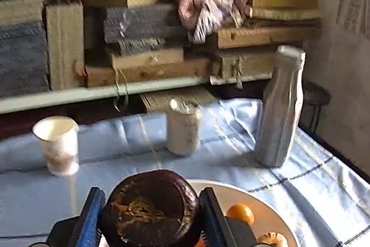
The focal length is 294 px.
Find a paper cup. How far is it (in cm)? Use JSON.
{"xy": [57, 144], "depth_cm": 46.2}
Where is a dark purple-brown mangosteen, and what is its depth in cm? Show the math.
Position in the image: (150, 227)
Edges: (108, 197), (198, 242)
Apparent span = √((198 − 108)² + (242 − 197)²) = 101 px
Physical span ≈ 3.8 cm
Distance from the camera = focal length × physical span / apparent span = 294 × 3.8 / 101 = 11.1 cm
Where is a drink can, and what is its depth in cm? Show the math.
Position in the image: (184, 127)
Edges: (181, 156), (184, 101)
Apparent span = √((184 − 181)² + (156 − 101)²) = 55 px
Physical span ≈ 10.2 cm
Distance from the camera = focal length × physical span / apparent span = 294 × 10.2 / 55 = 54.5 cm
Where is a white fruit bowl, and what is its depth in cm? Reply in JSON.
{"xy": [274, 215], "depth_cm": 36.2}
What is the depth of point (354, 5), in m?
1.168
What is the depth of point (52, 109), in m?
1.384
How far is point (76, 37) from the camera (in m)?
1.278
